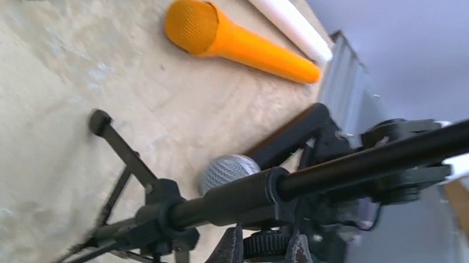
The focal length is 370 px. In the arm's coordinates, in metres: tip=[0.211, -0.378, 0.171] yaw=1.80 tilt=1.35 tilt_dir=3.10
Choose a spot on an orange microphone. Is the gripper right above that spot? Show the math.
Orange microphone: pixel (200, 29)
Where the gripper would land: (266, 238)
Error right in the picture ≈ 0.041 m (as if seen from straight overhead; perspective puts the point's pixel left of the landing spot)
Error up in the picture ≈ 0.208 m
Picture right, in the arm's axes = (cos(yaw), sin(yaw)) = (cos(1.80), sin(1.80)) = (-0.227, 0.974)
Picture up, in the arm's axes = (-sin(yaw), cos(yaw)) = (-0.974, -0.227)
Move = error right × picture right + error up × picture up = 0.041 × (-0.227, 0.974) + 0.208 × (-0.974, -0.227) = (-0.212, -0.007) m
Target = tip + move = (0.211, -0.378) + (-0.212, -0.007) = (-0.001, -0.385) m
Length of the move = √((-0.212)² + (-0.007)²) = 0.212 m
Lined up (within 0.02 m)? 0.212 ≥ 0.02, so no
